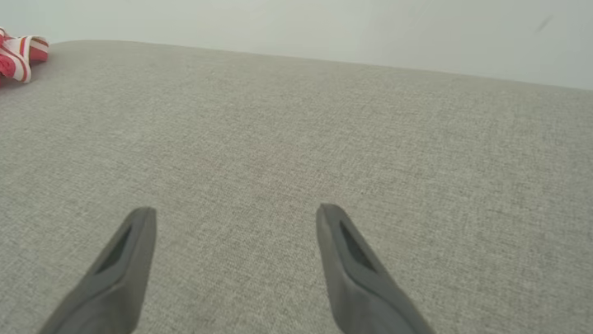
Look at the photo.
Prompt: What's the depth to the spot at pixel <571, 129>? In metres, please.
Response: 0.233 m

Prompt: Depth check: which is nearer the camera, the spot at pixel <11, 285> or the spot at pixel <219, 180>?
Response: the spot at pixel <11, 285>

Prompt: Please give distance of the spot at pixel <265, 205> from the spot at pixel <493, 242>. In metres, please.
Response: 0.094 m

Prompt: How far apart are the spot at pixel <219, 180> and the spot at pixel <267, 226> in real space, point to point? In metres, please.
Response: 0.044 m

Prompt: how far away is the spot at pixel <20, 236> from the camera in this shot
In metres, please.
Response: 0.178 m

